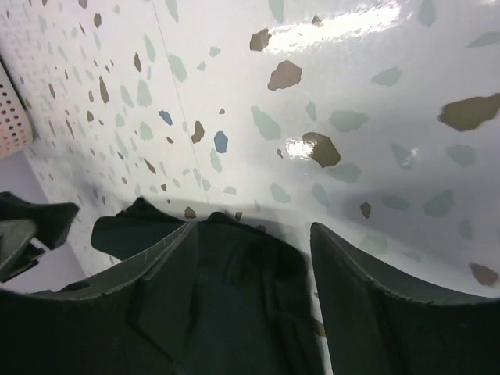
[request] In the left-right direction, how far is the black cloth seen at <251, 327> from the fingers? Answer in cm. Tell me briefly.
[reply] Maybe 0.2 cm to the left.
[request] Find the distance between the black cloth seen at <251, 327> and the camera. Answer in cm. Tell me briefly.
[reply] Approximately 20.8 cm.
